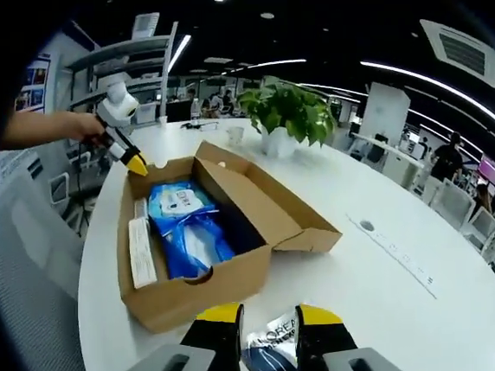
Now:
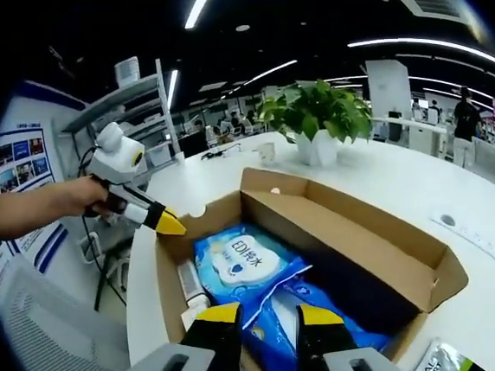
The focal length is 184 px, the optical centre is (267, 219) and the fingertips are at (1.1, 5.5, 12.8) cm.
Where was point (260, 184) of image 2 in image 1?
[212, 156]
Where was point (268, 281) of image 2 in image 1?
[187, 213]
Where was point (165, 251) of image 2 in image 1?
[130, 187]
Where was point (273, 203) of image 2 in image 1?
[213, 171]
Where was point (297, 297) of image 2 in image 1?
[201, 225]
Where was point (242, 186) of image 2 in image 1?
[197, 154]
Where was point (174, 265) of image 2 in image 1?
[133, 199]
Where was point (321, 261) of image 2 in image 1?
[227, 211]
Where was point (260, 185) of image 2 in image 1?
[211, 157]
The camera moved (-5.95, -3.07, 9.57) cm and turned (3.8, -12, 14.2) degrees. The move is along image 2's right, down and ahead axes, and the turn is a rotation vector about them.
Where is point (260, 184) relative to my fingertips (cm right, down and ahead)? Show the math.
In image 1: (212, 156)
Lens distortion: too large to triangulate
Depth ≈ 31.5 cm
Right of the camera = (x − centre x) × depth / focal length = (260 − 267) × 31.5 / 184 = -1.2 cm
Down from the camera = (y − centre y) × depth / focal length = (184 − 219) × 31.5 / 184 = -6.0 cm
Offset = (right, down, depth) − fingertips = (-1.2, -6.0, 31.5) − (1.1, 5.5, 12.8) = (-2.3, -11.5, 18.7) cm
Is that point where the fingertips would close? no
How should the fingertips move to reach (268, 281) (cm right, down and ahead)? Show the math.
In image 1: (187, 213)
Lens distortion: small
With the camera's turn undone = (187, 213) rotated by (-3.8, 12, -14.2) degrees = (231, 239)
Shift in y = 239 − 281 = -42 px
Pixels from centre = 239 − 219 = 20 px
Depth = (focal length × move down − pixels from centre × move ahead) / shift = (184 × (-3.07) − 20 × 9.57) / (-42) = (-564.88 − 191.4) / (-42) = -756.28 / (-42) = 18.0 cm
Right of the camera ≈ 0.1 cm
Down from the camera ≈ 6.4 cm
Offset = (right, down, depth) − fingertips = (0.1, 6.4, 18.0) − (1.1, 5.5, 12.8) = (-1.0, 0.9, 5.2) cm
Is that point where the fingertips would close? no
